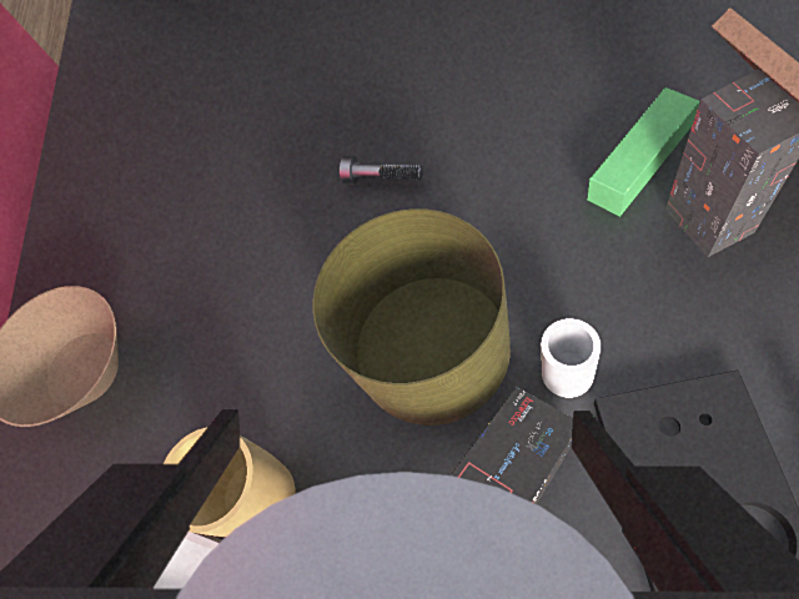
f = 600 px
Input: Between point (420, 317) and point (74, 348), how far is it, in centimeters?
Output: about 29 cm
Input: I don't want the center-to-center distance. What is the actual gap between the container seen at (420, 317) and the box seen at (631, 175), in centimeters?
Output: about 11 cm
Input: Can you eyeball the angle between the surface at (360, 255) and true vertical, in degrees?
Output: about 0 deg
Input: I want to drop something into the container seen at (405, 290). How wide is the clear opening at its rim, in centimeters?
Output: about 11 cm
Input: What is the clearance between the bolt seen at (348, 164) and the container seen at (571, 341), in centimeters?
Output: about 18 cm
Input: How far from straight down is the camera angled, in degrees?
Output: about 28 deg
